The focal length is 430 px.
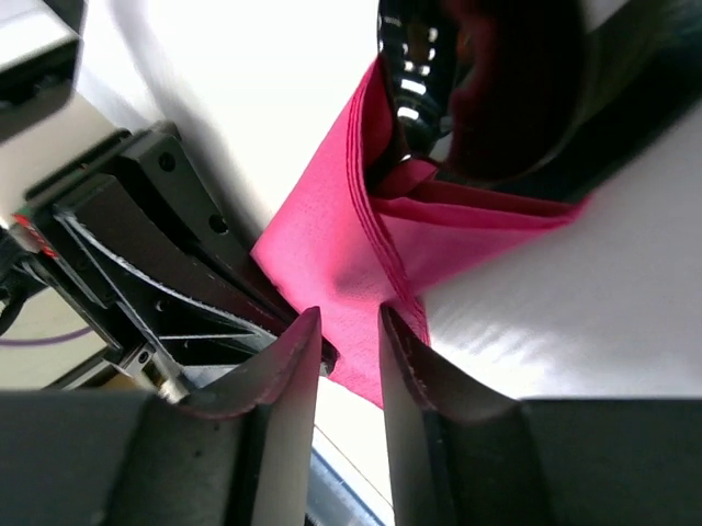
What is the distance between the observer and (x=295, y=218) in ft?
0.49

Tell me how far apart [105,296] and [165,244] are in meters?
0.04

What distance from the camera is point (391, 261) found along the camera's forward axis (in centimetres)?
12.6

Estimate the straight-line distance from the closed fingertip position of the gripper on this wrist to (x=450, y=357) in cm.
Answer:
3.9

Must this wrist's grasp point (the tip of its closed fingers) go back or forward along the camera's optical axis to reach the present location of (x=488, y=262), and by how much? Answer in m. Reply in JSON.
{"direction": "back", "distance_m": 0.035}

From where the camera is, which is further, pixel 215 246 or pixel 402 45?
pixel 215 246

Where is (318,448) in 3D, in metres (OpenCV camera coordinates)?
(-0.029, 0.157, 0.372)

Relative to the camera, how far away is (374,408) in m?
0.23

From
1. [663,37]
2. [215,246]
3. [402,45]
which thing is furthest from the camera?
[215,246]

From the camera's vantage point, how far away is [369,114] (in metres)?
0.10

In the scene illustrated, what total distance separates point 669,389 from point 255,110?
5.69 inches

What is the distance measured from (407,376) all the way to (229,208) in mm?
154

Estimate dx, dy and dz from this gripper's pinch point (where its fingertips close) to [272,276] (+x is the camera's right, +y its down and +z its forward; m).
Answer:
(-0.035, -0.014, 0.044)

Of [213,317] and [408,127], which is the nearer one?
[408,127]

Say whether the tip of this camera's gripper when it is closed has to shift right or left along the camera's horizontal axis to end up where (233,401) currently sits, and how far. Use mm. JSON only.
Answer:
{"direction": "left", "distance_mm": 18}

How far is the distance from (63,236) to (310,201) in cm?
10.0

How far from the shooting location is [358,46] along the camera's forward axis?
10.3cm

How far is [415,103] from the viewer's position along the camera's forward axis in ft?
0.31

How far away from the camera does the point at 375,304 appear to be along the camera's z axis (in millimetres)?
148

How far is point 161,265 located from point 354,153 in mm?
103

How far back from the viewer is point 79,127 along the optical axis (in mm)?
168

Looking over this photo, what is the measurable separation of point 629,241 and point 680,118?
0.03 m

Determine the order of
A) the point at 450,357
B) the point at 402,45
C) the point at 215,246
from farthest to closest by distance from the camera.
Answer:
the point at 215,246 → the point at 450,357 → the point at 402,45

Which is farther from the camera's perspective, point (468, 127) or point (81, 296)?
point (81, 296)

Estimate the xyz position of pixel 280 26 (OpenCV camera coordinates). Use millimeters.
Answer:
(-20, -67, 117)

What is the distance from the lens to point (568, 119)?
0.260 ft

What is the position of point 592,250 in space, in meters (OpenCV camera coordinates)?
(0.052, -0.004, 0.092)
